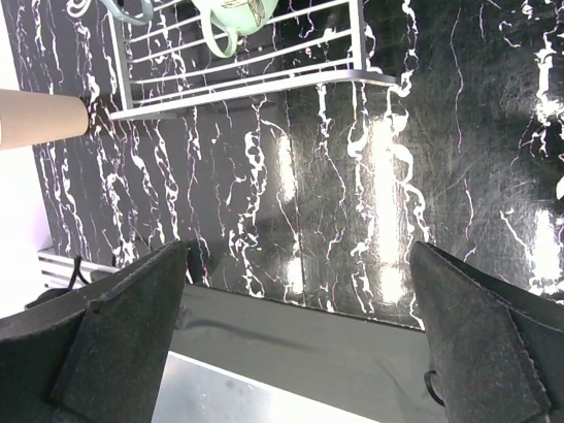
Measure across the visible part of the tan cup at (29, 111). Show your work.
True span ≈ 7.3 cm
Endpoints: (29, 92), (29, 144)
Span in pixels = 144 - 92 = 52 px
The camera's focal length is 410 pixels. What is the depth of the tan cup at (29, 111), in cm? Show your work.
Depth = focal length × true span / span in pixels = 410 × 7.3 / 52 = 57.6 cm
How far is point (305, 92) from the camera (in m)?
0.41
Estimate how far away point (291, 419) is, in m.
0.51
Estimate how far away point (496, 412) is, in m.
0.08
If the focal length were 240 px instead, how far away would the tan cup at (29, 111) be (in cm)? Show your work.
Depth = focal length × true span / span in pixels = 240 × 7.3 / 52 = 33.7 cm
